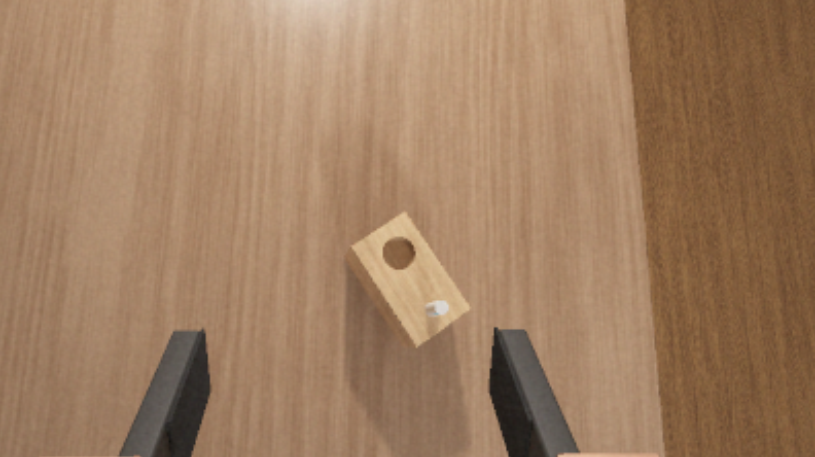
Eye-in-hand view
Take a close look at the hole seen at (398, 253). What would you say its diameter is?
0.7 inches
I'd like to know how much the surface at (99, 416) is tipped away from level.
0°
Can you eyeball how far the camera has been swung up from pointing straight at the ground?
14°
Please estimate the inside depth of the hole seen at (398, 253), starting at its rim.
0.5 inches
